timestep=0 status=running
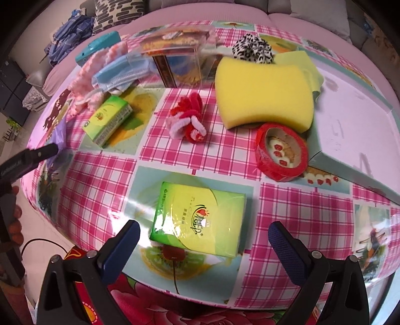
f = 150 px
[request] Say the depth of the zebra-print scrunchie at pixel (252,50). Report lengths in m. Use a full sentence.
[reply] The distance from the camera to the zebra-print scrunchie at pixel (252,50) is 0.140 m.
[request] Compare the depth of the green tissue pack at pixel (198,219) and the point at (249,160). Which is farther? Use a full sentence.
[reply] Comparing the point at (249,160) and the green tissue pack at pixel (198,219), the more distant object is the point at (249,160).
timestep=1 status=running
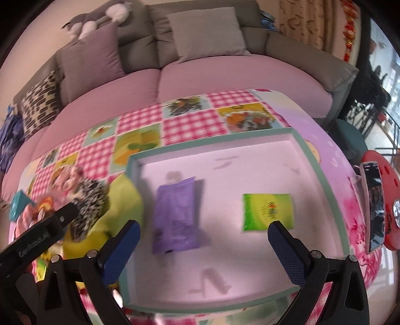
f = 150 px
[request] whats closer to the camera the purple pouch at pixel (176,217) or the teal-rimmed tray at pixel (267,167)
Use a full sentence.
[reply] From the camera's viewpoint, the closer of the purple pouch at pixel (176,217) and the teal-rimmed tray at pixel (267,167) is the purple pouch.
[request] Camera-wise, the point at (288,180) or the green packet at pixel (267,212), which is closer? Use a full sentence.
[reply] Comparing how far the point at (288,180) and the green packet at pixel (267,212) are from the camera, the nearer is the green packet at pixel (267,212).
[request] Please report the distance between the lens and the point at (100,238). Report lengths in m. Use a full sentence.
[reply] The camera is separated from the point at (100,238) by 0.154 m.
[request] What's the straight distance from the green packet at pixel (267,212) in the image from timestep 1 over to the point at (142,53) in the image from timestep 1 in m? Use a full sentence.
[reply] From the green packet at pixel (267,212) in the image from timestep 1 to the point at (142,53) in the image from timestep 1 it is 1.001 m.
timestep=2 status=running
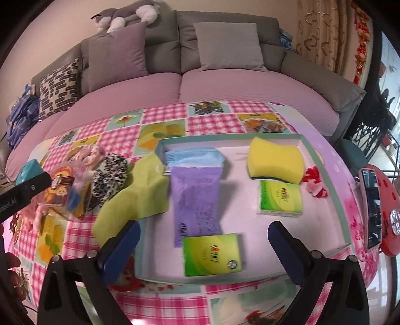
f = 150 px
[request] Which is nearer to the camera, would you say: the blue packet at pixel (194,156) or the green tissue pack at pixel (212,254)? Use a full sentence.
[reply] The blue packet at pixel (194,156) and the green tissue pack at pixel (212,254) differ in depth, and the closer of them is the green tissue pack.
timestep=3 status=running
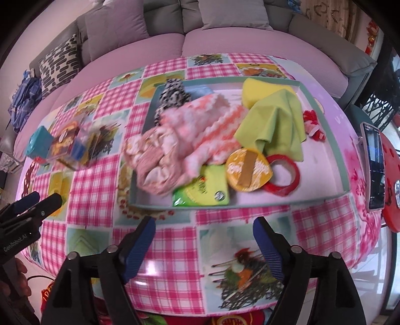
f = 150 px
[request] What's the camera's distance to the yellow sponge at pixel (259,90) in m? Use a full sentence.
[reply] From the viewpoint of this photo, the yellow sponge at pixel (259,90) is 0.207 m away.
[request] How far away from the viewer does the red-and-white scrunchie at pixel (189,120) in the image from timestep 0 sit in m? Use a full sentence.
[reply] Along the camera's viewing axis, the red-and-white scrunchie at pixel (189,120) in the image from timestep 0 is 0.133 m out.
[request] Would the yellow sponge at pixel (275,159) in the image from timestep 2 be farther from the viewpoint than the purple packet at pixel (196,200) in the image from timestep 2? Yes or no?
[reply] yes
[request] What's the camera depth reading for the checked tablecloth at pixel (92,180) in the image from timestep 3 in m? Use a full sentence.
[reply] Measured from the camera, the checked tablecloth at pixel (92,180) in the image from timestep 3 is 0.223 m away.
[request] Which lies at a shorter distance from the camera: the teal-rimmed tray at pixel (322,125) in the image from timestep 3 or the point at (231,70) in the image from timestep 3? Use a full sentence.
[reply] From the camera's viewpoint, the closer of the teal-rimmed tray at pixel (322,125) in the image from timestep 3 and the point at (231,70) in the image from timestep 3 is the teal-rimmed tray at pixel (322,125) in the image from timestep 3.
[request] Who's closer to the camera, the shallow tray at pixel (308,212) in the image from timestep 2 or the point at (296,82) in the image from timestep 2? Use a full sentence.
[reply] Comparing the shallow tray at pixel (308,212) in the image from timestep 2 and the point at (296,82) in the image from timestep 2, the smaller distance from the camera belongs to the shallow tray at pixel (308,212) in the image from timestep 2.
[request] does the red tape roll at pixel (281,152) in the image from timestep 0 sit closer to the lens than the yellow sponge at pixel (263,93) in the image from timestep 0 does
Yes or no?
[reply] no
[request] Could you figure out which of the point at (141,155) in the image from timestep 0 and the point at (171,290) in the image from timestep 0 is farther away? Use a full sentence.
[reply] Seen from the camera, of the point at (141,155) in the image from timestep 0 and the point at (171,290) in the image from timestep 0 the further one is the point at (141,155) in the image from timestep 0.
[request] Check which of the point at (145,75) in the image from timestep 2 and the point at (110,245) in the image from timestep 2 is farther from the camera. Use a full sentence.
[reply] Given the point at (145,75) in the image from timestep 2 and the point at (110,245) in the image from timestep 2, the farther one from the lens is the point at (145,75) in the image from timestep 2.
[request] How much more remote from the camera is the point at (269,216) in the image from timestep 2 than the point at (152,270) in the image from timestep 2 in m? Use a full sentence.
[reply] The front-to-back separation from the point at (152,270) in the image from timestep 2 back to the point at (269,216) in the image from timestep 2 is 0.035 m.
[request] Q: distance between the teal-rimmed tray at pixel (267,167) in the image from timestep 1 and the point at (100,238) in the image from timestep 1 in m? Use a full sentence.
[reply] Between the teal-rimmed tray at pixel (267,167) in the image from timestep 1 and the point at (100,238) in the image from timestep 1, the distance is 0.260 m.
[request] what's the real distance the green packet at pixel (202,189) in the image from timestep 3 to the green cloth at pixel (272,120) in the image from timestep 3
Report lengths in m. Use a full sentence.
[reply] Between the green packet at pixel (202,189) in the image from timestep 3 and the green cloth at pixel (272,120) in the image from timestep 3, the distance is 0.109 m.
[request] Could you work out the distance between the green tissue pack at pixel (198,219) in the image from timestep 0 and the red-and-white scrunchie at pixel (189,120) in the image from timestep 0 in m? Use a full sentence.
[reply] A string stretched from the green tissue pack at pixel (198,219) in the image from timestep 0 to the red-and-white scrunchie at pixel (189,120) in the image from timestep 0 would measure 0.087 m.
